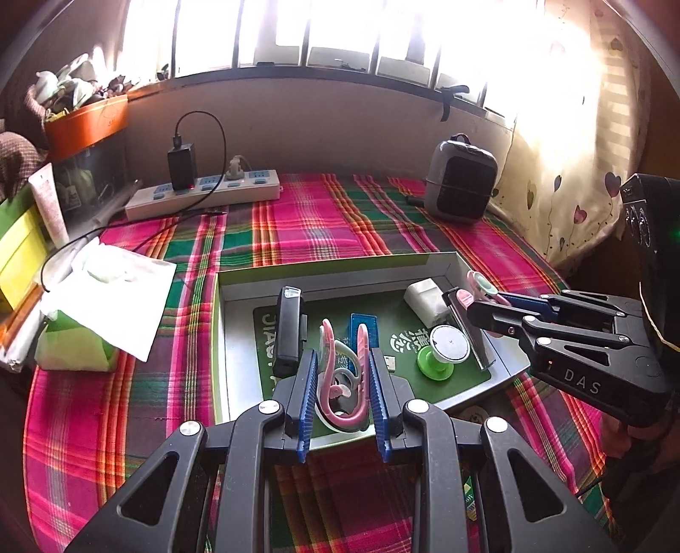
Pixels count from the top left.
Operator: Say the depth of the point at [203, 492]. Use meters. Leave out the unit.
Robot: 0.049
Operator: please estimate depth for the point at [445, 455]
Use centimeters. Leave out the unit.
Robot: 5.4
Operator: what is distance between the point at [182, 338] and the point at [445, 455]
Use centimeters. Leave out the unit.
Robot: 21.0
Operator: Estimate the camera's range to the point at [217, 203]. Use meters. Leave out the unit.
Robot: 0.351
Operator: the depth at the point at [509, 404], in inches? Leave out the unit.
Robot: 7.1
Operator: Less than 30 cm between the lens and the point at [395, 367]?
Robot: yes
